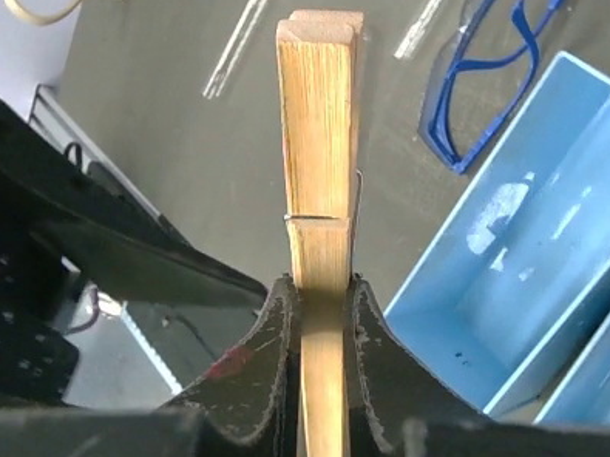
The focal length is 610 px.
<question>What's the camera's distance to the point at column 573, row 23 (cm)?</question>
<answer>32.1 centimeters</answer>
<question>What depth would a depth sensor at the camera report for the point at column 360, row 382 (cm)?</question>
<answer>8.4 centimeters</answer>
<question>Where along the depth axis is the point at column 397, row 224, counting from the camera (cm)?</question>
<answer>40.6 centimeters</answer>
<question>Does the point at column 314, row 50 or the point at column 150, row 199 sit farther from the camera?</question>
<answer>the point at column 150, row 199</answer>
<question>Estimate the distance between the camera and the point at column 314, row 127. (Unit: cm)</question>
<answer>10.5 centimeters</answer>
<question>So how far away from us is the point at column 326, row 116 in this picture (cm)?</question>
<answer>10.3 centimeters</answer>
